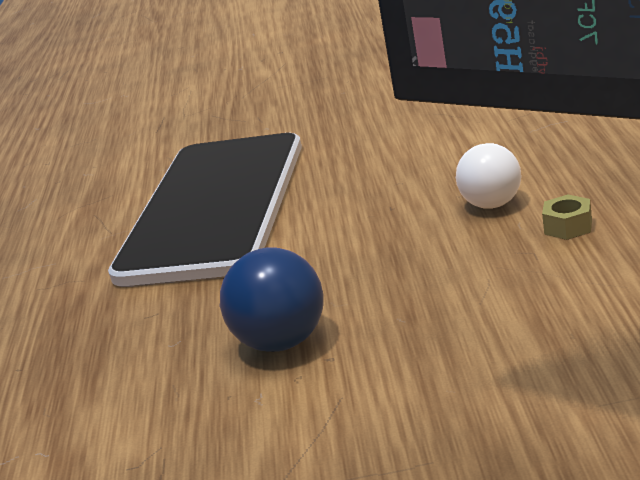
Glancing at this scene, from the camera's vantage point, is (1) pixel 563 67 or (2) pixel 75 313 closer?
(1) pixel 563 67

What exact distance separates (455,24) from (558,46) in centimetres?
3.1

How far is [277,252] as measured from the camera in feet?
1.39

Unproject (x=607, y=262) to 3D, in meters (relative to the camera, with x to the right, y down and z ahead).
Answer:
(0.114, 0.009, 0.447)

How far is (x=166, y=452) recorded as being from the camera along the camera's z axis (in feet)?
1.28

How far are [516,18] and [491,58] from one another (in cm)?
1.5

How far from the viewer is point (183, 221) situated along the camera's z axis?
537mm

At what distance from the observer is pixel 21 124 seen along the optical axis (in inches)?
29.10

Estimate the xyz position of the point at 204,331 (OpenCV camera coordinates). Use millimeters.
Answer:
(-47, 37, 459)

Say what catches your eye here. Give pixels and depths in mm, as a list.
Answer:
- ball (271,299): 411 mm
- phone (208,211): 542 mm

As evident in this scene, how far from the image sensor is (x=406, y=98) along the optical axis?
337mm

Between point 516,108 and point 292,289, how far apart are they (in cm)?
13.0

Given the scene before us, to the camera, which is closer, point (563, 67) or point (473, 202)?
point (563, 67)

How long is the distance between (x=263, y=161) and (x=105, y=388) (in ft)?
0.61

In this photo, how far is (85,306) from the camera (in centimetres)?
49.8

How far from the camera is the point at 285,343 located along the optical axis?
420 mm

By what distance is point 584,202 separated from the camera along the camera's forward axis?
474mm

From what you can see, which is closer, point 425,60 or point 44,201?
point 425,60
